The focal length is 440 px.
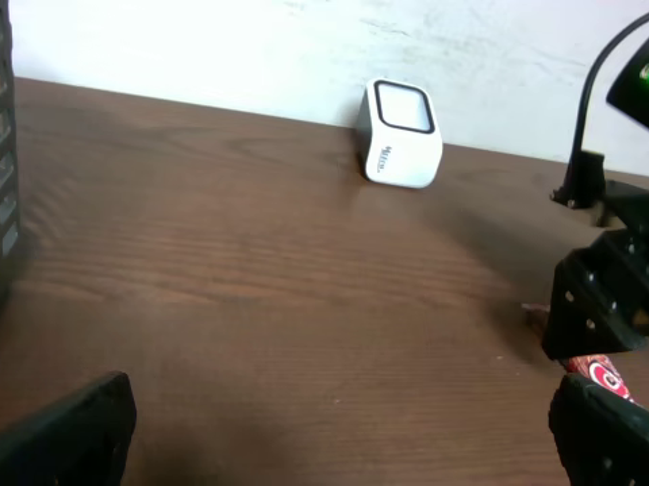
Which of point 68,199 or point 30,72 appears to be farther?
point 30,72

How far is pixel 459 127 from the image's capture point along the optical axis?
655mm

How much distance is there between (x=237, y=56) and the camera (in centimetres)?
54.3

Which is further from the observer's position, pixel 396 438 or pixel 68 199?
pixel 68 199

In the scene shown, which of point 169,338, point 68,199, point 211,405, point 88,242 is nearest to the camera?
point 211,405

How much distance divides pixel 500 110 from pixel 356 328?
0.48 metres

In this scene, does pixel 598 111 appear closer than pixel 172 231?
No

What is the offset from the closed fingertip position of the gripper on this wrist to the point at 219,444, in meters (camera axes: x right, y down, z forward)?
(-0.060, 0.077, 0.147)

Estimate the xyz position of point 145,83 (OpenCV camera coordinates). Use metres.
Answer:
(-0.220, -0.197, 0.545)

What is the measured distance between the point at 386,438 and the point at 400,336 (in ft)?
0.28

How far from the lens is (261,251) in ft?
1.23

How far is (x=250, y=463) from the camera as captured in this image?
0.24m

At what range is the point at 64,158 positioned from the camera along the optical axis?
412 mm

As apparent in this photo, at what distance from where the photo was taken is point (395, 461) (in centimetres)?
25.6

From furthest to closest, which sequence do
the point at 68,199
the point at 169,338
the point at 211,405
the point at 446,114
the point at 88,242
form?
the point at 446,114, the point at 68,199, the point at 88,242, the point at 169,338, the point at 211,405

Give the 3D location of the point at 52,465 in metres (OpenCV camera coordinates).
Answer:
(-0.045, 0.037, 0.073)

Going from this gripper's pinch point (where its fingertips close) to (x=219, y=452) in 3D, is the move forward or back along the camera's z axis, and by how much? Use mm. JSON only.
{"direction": "forward", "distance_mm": 143}

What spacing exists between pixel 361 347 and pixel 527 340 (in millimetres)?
152

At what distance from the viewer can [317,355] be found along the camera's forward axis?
11.94 inches

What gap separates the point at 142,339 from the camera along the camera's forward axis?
0.28 m

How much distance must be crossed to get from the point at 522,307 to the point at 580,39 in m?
0.44

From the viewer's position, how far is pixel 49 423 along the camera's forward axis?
73 mm

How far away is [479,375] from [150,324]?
0.775 feet

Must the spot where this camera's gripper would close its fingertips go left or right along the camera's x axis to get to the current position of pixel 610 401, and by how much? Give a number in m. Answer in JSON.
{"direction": "right", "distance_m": 0.049}

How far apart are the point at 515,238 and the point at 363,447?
33.2 centimetres

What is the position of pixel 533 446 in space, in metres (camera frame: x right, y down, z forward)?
(0.139, 0.136, 0.285)

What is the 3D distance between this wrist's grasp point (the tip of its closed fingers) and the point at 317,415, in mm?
188
